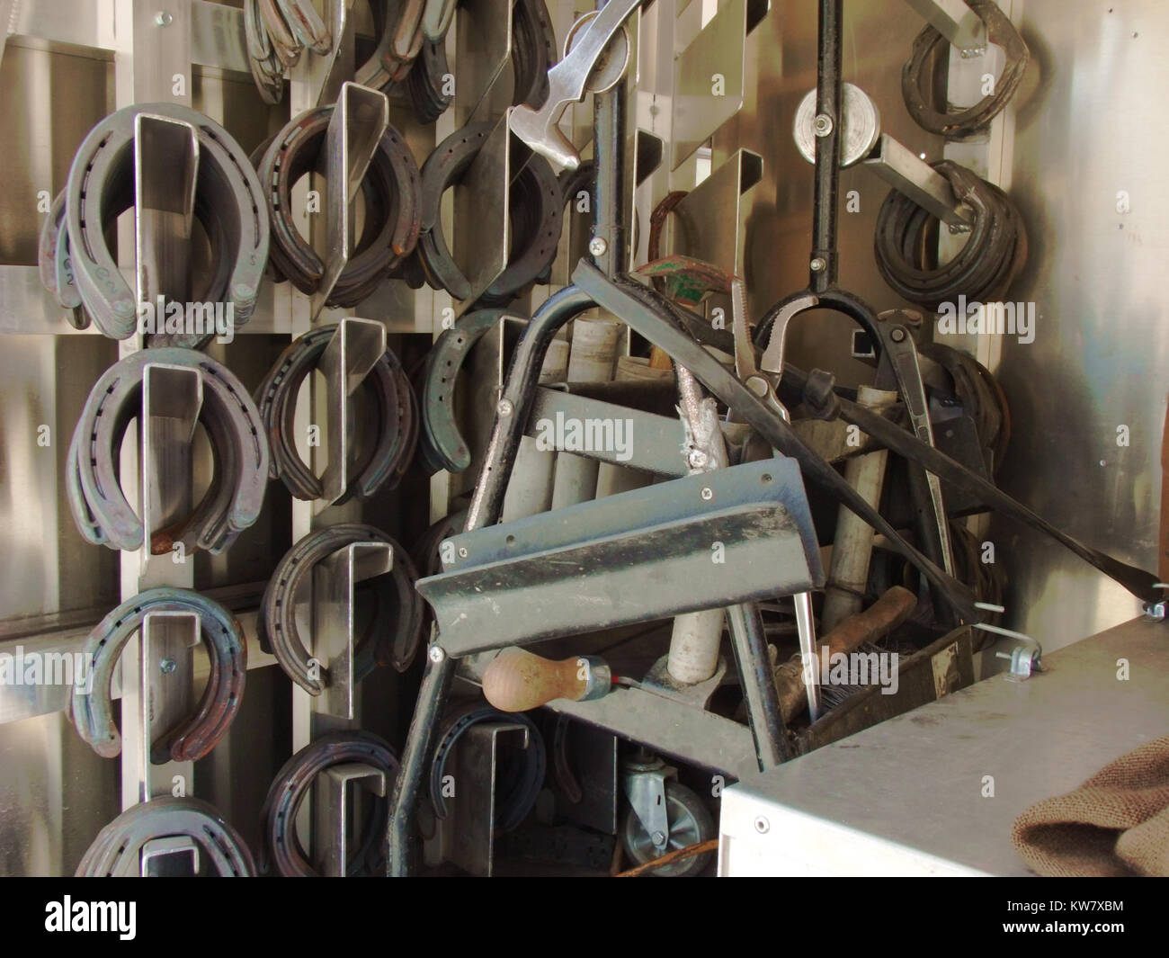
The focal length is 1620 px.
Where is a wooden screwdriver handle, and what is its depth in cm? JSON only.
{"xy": [542, 680], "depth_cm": 117.4}
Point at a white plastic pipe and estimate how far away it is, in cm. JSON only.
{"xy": [854, 526], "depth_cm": 142.9}
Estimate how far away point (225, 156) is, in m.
1.299
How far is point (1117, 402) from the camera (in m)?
1.622
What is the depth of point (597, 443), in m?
1.240
